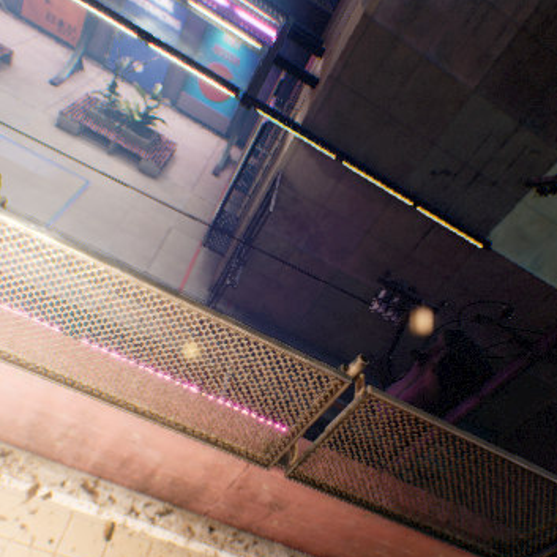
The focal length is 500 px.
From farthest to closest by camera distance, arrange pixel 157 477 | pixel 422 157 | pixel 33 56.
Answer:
1. pixel 33 56
2. pixel 422 157
3. pixel 157 477

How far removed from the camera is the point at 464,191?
1416cm

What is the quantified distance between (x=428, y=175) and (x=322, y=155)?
9.60ft

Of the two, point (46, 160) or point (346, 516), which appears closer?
point (346, 516)

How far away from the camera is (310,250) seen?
15.7 meters

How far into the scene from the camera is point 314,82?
1457 centimetres

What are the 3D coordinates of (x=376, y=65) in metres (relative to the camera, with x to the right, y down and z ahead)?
(2.38, -5.02, 12.76)

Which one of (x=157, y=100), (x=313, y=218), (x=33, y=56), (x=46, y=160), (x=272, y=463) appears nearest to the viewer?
(x=272, y=463)

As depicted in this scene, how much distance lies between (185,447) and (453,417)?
3.92 metres

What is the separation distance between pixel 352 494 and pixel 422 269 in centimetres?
1239

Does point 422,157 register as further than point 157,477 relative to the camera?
Yes

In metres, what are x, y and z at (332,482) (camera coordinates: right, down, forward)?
(0.47, 1.77, 4.17)

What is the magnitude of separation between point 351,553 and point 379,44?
37.6 ft

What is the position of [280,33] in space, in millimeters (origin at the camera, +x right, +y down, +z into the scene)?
(86, -6907, 15460)

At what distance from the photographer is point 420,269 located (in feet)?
51.2

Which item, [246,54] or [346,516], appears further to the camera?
[246,54]

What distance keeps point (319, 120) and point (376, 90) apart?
156cm

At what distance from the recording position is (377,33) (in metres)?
12.4

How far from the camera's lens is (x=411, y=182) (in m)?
14.2

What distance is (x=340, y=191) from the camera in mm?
14564

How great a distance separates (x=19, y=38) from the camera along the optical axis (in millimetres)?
23454

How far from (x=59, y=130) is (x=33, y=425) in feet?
59.3

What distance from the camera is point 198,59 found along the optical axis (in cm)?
2455
